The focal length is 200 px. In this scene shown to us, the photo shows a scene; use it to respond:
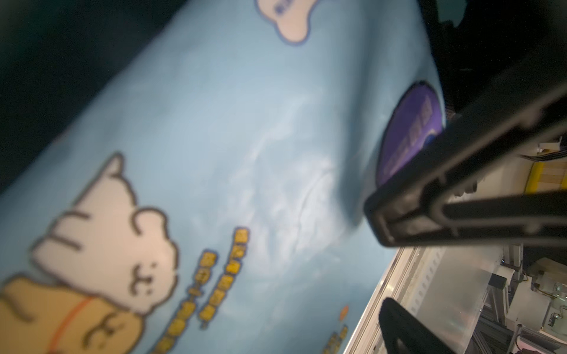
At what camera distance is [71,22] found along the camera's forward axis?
2.46 inches

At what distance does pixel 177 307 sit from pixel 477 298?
26.20 inches

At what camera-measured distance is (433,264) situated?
10.57 inches

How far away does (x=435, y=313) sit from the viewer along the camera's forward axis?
0.31m

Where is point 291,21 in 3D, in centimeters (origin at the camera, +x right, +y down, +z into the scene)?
(0.3, -3.7, 4.7)

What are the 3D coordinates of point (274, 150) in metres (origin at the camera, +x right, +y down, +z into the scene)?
(-0.001, -0.008, 0.049)

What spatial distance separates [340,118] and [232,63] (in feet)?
0.11

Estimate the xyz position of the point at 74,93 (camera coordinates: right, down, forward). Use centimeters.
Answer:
(-6.8, -2.9, 6.6)

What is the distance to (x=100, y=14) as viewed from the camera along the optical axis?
0.07m

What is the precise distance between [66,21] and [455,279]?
0.49m

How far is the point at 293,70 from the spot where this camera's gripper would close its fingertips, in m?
0.09

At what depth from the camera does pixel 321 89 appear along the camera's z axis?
0.170ft

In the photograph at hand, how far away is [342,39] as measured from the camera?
5.1 cm

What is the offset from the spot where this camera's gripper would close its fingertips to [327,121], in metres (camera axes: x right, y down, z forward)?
(0.014, -0.068, -0.038)

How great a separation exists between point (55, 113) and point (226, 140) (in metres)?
0.06

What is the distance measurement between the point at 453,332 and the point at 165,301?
58.1 centimetres

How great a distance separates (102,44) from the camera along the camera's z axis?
67 millimetres

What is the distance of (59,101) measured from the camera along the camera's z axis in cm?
6.4

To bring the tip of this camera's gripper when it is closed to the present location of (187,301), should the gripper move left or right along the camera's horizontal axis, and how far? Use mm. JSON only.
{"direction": "left", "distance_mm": 23}

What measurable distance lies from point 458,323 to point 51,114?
635 millimetres

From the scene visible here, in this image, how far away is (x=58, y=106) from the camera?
0.06 meters
